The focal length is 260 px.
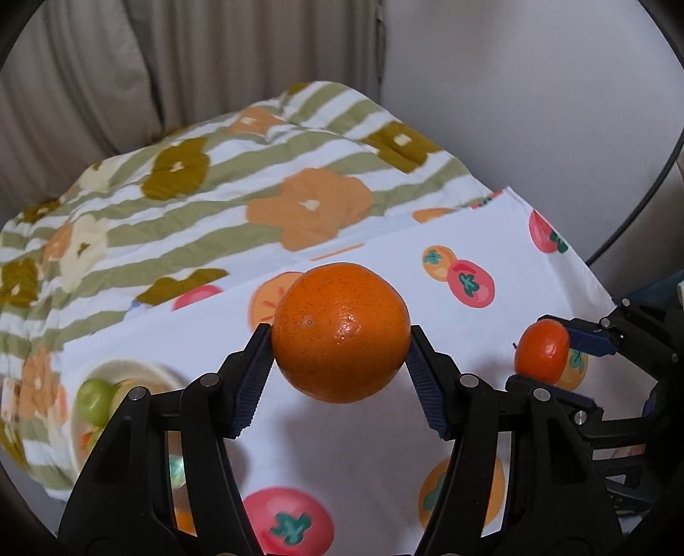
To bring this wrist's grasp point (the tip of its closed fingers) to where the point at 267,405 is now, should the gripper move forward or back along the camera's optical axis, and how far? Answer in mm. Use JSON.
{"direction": "forward", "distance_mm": 63}

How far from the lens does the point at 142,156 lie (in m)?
0.68

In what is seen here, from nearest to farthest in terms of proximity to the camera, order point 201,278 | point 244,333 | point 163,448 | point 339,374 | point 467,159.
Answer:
point 163,448 < point 339,374 < point 244,333 < point 201,278 < point 467,159

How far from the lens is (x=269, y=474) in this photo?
0.514ft

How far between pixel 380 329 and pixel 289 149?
2.188ft

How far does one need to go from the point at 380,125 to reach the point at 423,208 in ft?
1.28

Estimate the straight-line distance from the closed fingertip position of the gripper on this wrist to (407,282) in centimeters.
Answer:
15.4

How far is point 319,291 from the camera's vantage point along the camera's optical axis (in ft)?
0.34

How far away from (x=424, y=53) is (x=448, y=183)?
0.67m

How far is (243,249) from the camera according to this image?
50.6 cm

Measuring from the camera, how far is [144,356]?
20.7 cm

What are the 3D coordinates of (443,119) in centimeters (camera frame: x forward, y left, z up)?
(87.6, -40.9, 56.2)

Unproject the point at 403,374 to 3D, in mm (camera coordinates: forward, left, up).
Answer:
(212, -55, -99)

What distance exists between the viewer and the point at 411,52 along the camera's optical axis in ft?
2.67

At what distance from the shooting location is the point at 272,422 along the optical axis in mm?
185

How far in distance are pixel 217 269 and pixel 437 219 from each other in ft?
1.35

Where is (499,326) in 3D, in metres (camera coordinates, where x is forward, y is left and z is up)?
(0.235, -0.167, -0.067)

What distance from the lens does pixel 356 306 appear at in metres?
0.10

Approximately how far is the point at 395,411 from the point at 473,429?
161 mm

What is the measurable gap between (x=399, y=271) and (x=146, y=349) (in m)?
0.29

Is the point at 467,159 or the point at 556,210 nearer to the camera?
the point at 556,210

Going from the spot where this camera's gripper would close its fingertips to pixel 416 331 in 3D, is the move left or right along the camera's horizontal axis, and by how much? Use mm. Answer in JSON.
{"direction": "right", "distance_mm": 33}

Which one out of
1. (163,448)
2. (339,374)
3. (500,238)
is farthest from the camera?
(500,238)

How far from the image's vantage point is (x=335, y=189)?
59.8cm

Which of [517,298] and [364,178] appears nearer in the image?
[517,298]

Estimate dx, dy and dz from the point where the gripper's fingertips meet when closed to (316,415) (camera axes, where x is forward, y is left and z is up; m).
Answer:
(0.059, 0.019, -0.091)
